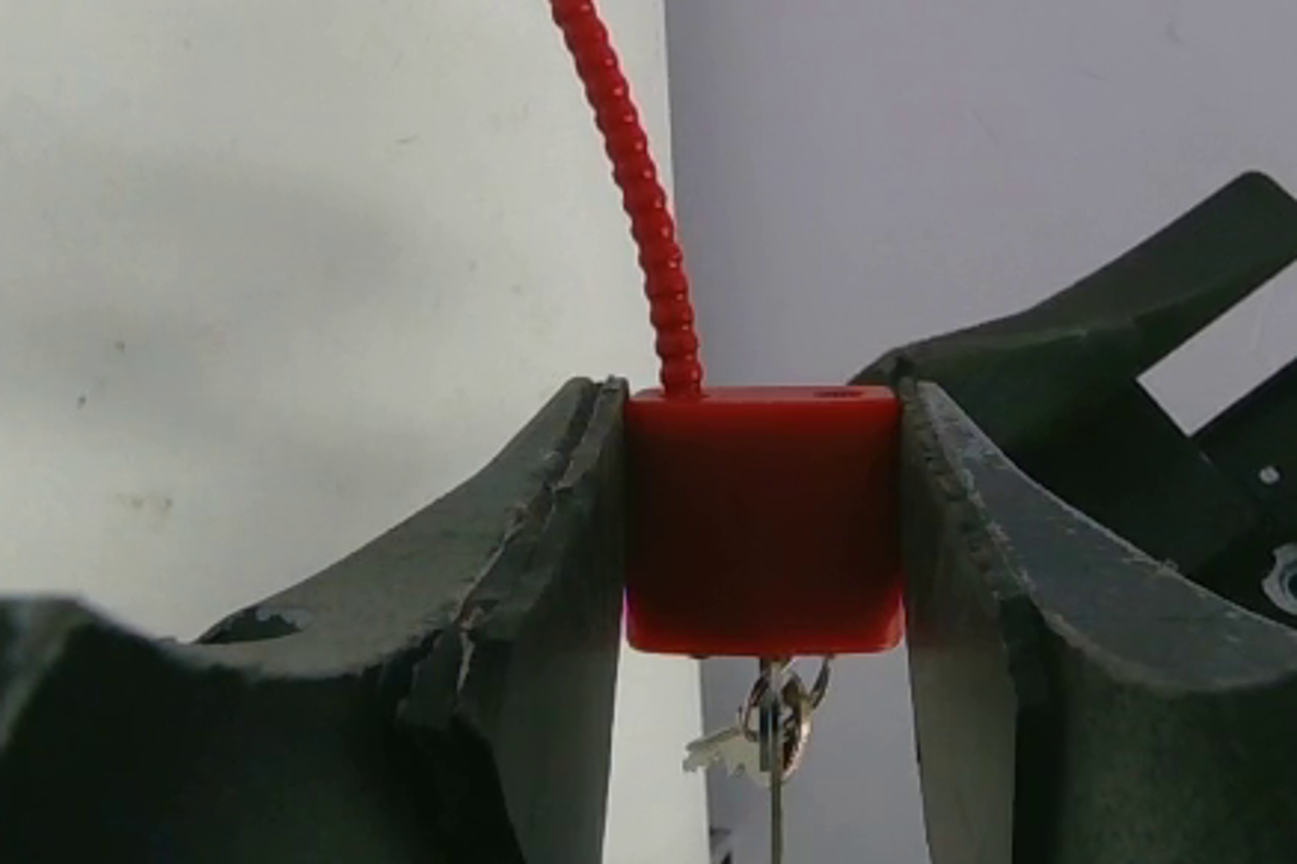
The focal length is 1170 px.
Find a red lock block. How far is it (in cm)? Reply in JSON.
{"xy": [761, 491], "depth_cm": 13.7}
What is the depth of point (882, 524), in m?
0.14
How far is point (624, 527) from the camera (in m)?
0.13
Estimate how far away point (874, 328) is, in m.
0.68
